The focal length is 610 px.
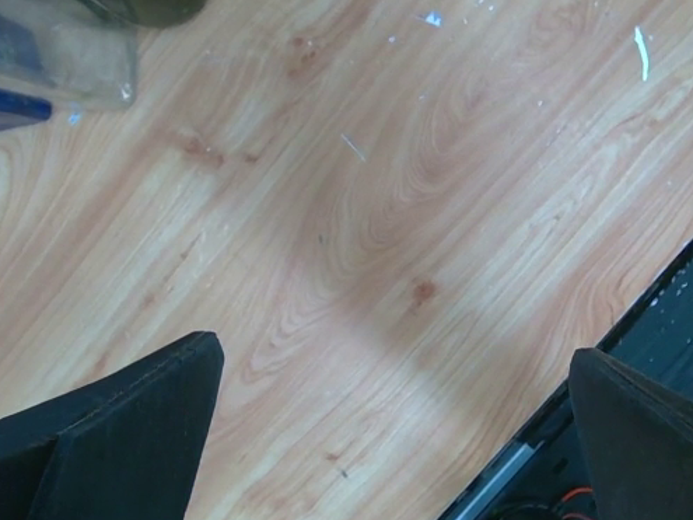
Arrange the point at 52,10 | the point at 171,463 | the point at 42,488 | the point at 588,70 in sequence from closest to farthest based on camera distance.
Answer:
the point at 42,488 < the point at 171,463 < the point at 52,10 < the point at 588,70

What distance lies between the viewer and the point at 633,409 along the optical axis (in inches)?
3.97

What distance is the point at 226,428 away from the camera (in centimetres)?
41.8

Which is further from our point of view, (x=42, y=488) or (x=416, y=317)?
(x=416, y=317)

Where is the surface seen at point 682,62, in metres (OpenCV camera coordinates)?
(0.218, -0.128, 0.377)

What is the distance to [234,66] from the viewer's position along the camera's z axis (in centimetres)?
38.7

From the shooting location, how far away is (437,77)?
38.4cm

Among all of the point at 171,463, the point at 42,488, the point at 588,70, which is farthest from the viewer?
the point at 588,70

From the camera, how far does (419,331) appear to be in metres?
0.405

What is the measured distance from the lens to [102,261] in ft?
1.330

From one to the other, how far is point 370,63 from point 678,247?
239mm

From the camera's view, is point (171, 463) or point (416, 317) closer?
point (171, 463)

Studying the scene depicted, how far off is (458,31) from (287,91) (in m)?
0.114

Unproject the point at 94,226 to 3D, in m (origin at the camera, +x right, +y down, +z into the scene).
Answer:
(-0.161, -0.021, 0.403)

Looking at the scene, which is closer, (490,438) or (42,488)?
(42,488)

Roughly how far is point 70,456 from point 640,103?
15.60 inches

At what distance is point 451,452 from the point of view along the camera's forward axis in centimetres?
41.5

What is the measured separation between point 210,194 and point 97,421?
1.035ft

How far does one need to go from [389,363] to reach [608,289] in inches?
6.18

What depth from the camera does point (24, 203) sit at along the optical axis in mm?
402

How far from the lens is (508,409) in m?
0.410

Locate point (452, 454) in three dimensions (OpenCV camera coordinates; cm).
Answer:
(7.5, 13.6, 41.6)

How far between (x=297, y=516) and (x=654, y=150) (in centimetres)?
34.9
